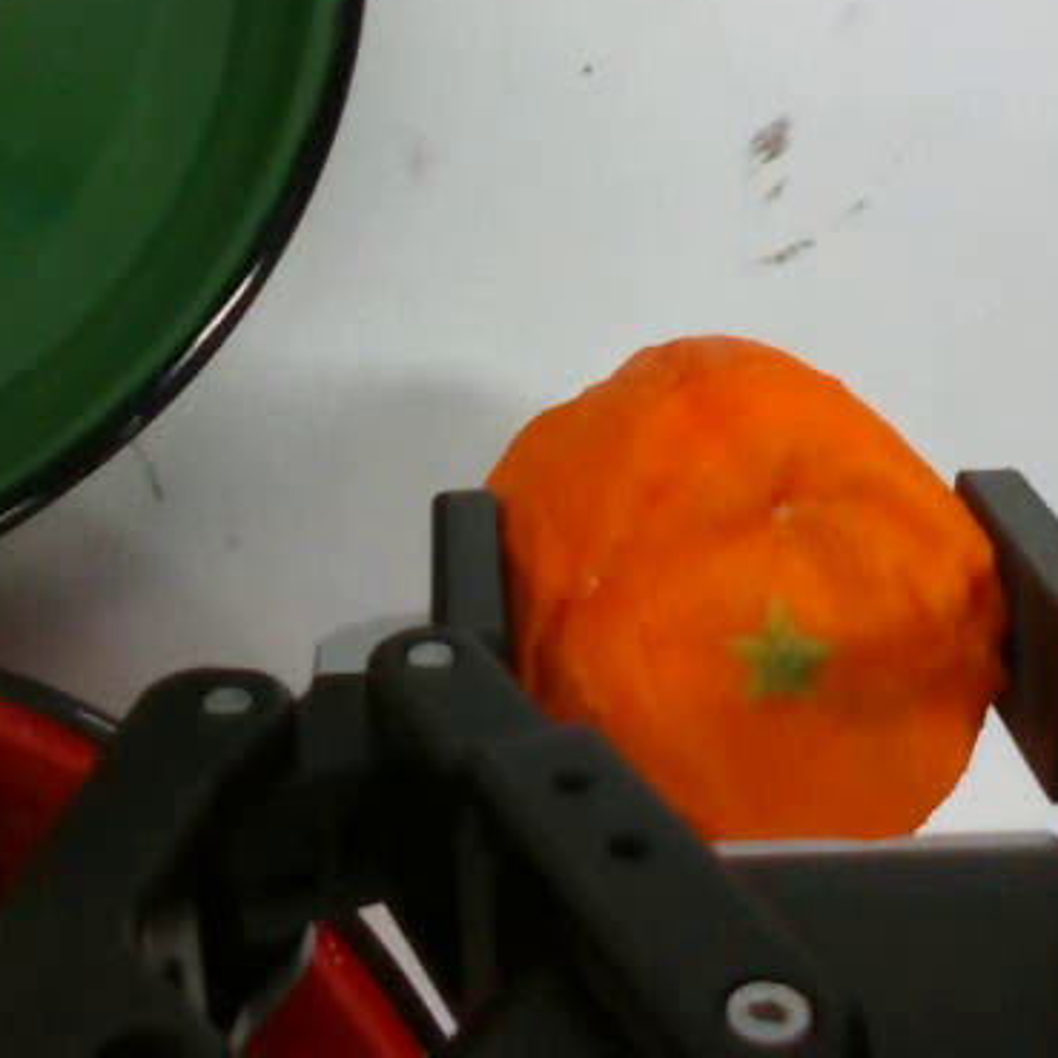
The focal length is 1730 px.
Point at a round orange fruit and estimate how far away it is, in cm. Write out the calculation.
Location: (752, 586)
Opposite edges: (533, 421), (966, 762)
Apparent span = √((966 − 533)² + (762 − 421)²) = 551 px
Physical span ≈ 5.9 cm
Depth = focal length × physical span ÷ apparent span = 1730 × 5.9 ÷ 551 = 18.5 cm
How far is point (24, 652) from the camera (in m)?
0.280
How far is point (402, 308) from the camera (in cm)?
29.4
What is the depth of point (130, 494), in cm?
28.5
